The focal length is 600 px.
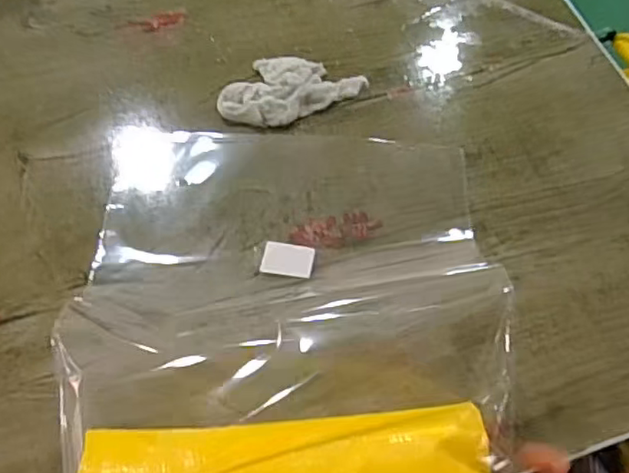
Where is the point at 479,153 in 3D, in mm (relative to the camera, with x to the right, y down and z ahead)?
(147, -74, 535)

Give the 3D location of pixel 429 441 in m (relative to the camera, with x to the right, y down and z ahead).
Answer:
(0.068, 0.121, 0.355)

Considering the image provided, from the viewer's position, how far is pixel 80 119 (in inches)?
20.86

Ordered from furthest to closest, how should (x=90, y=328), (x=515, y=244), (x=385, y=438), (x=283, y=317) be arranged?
(x=515, y=244) → (x=283, y=317) → (x=90, y=328) → (x=385, y=438)

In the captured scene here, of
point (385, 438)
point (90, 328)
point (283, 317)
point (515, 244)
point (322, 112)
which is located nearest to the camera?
point (385, 438)

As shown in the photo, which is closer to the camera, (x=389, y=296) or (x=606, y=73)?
(x=389, y=296)

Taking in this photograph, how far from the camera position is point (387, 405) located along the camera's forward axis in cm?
43.2

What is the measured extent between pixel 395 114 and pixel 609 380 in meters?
0.284

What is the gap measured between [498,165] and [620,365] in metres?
0.190

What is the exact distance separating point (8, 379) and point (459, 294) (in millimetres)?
325

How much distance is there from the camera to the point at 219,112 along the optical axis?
534 mm

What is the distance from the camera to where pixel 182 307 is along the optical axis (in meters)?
0.434

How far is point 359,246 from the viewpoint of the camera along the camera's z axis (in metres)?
0.483

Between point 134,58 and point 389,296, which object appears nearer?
point 389,296

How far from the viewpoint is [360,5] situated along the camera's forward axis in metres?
0.623

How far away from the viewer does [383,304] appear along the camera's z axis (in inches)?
17.63

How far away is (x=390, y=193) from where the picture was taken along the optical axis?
1.683 ft

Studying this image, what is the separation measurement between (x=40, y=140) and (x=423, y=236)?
13.27 inches

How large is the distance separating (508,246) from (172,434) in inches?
11.87

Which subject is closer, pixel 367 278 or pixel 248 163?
pixel 367 278

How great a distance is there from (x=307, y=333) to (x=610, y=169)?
0.312 meters

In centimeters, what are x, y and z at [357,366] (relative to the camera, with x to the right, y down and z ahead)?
(3.2, 9.5, 43.9)

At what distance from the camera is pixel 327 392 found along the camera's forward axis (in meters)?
0.433
